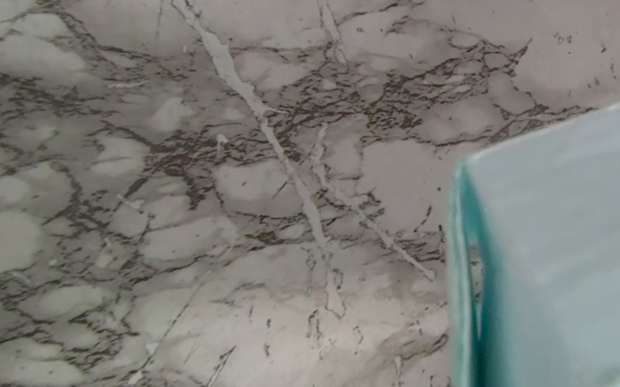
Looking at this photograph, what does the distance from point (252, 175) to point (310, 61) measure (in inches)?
2.11

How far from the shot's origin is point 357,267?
0.694ft

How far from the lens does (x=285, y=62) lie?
0.23 meters

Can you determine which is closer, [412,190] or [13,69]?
[412,190]

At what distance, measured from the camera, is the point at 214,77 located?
0.23 m

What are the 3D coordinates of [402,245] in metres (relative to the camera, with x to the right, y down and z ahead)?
(0.040, 0.021, 0.211)

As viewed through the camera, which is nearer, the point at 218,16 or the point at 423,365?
the point at 423,365

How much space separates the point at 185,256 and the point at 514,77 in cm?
16.0

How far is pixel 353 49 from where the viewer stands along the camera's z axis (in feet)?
0.74

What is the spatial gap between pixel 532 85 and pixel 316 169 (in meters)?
0.11

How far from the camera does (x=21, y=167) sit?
231mm

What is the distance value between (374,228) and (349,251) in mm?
14

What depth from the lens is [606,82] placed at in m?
0.21

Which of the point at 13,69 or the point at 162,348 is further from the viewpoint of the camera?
the point at 13,69

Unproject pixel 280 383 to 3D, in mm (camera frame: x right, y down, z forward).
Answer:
(-8, 68, 208)

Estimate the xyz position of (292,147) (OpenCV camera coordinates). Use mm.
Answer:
(-6, -19, 222)

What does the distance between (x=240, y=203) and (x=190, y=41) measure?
0.232 feet

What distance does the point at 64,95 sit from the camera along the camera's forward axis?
0.23 meters

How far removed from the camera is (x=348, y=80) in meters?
0.23

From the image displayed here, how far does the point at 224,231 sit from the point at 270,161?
3.1 centimetres

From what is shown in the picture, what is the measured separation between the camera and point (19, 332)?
0.22m
